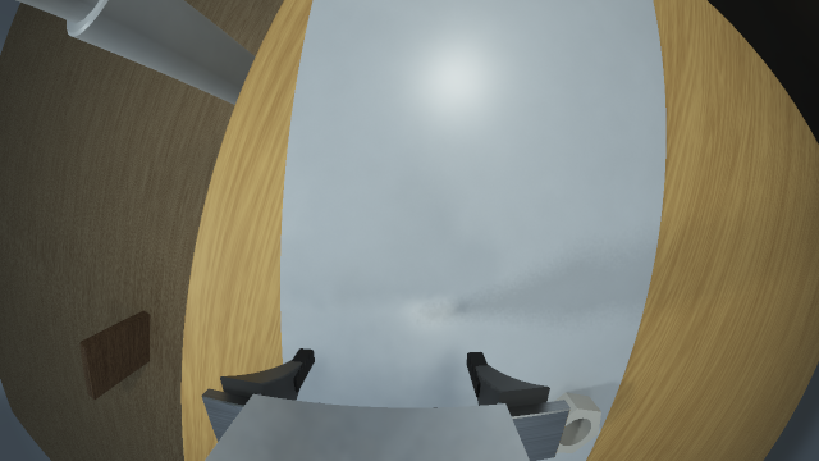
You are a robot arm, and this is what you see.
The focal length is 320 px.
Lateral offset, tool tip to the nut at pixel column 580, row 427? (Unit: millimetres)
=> 130 mm right, roughly.
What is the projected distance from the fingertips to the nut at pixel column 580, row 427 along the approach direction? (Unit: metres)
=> Looks like 0.026 m.
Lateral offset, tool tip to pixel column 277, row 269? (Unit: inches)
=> Best guess: 2.7 in left.
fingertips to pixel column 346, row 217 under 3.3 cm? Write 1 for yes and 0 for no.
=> 0
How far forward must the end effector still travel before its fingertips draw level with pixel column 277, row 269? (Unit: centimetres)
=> Still 4.0 cm.
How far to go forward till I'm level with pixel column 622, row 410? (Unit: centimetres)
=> Pixel column 622, row 410 is 3.7 cm ahead.
